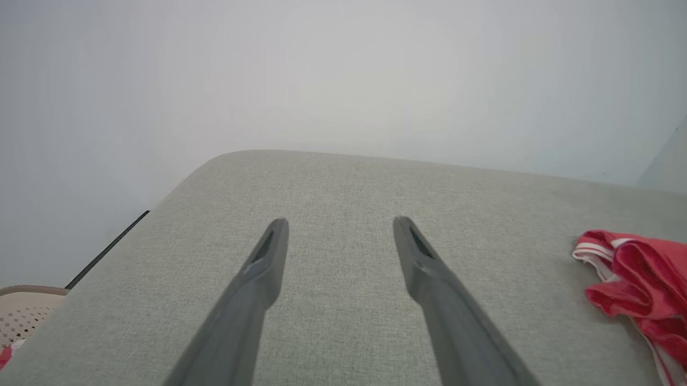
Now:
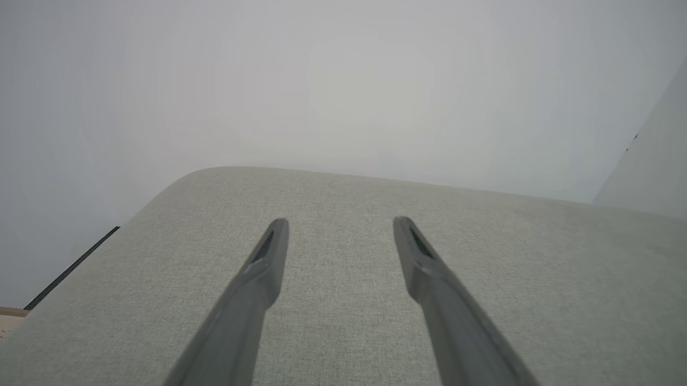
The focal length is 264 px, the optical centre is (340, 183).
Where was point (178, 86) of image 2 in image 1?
[201, 70]
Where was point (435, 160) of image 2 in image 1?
[463, 141]
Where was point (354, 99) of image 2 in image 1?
[379, 78]
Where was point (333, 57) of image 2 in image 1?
[357, 33]
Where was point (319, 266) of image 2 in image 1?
[348, 248]
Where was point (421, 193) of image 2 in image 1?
[451, 175]
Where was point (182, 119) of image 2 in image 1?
[206, 103]
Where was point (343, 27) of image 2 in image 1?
[367, 0]
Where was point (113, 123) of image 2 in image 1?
[140, 109]
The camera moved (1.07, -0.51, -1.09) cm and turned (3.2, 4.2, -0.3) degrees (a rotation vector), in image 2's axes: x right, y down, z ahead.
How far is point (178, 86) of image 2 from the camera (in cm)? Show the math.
In image 1: (201, 70)
Lens distortion: small
With the camera's turn undone = (201, 70) rotated by (-3.2, -4.2, 0.3) degrees = (179, 82)
Parallax in y = 82 - 86 = -4 px, too small to triangulate
Depth by eye ~ 56.7 cm
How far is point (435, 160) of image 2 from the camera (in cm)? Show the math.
In image 1: (463, 141)
Lens distortion: small
With the camera's turn undone = (463, 141) rotated by (-3.2, -4.2, 0.3) degrees = (440, 158)
Parallax in x = 440 - 435 = 5 px, too small to triangulate
Depth by eye ~ 66.2 cm
